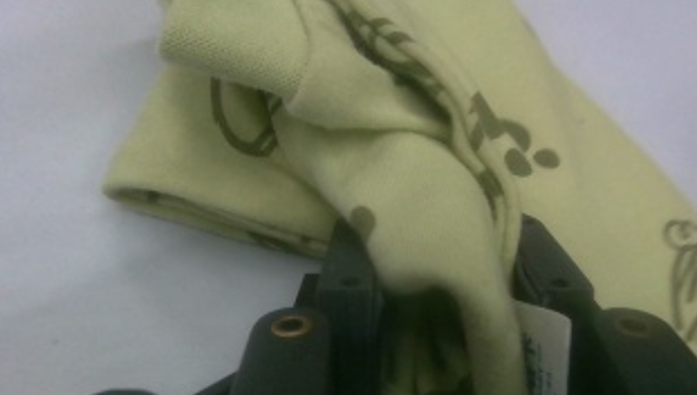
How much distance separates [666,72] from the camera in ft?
0.692

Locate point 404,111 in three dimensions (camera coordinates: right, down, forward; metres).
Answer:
(0.010, -0.015, 0.088)

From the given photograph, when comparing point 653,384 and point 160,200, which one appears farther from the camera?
point 160,200

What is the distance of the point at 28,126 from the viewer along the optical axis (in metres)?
0.112

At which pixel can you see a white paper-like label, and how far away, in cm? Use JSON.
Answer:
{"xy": [545, 384], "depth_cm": 7.1}

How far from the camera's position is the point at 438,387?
0.286ft

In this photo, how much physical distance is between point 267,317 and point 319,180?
2.8 cm

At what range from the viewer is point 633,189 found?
109 millimetres

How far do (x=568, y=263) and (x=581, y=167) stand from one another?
3.6cm

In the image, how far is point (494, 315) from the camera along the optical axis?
7.5 centimetres

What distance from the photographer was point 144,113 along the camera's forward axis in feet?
0.328

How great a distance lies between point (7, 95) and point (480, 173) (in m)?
0.103

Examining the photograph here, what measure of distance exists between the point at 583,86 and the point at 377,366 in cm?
15.8

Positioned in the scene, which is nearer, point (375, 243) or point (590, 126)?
point (375, 243)

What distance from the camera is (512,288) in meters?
0.085

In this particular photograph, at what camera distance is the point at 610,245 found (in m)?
0.096

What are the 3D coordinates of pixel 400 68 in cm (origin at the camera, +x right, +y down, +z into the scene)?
(1.0, -2.3, 8.9)
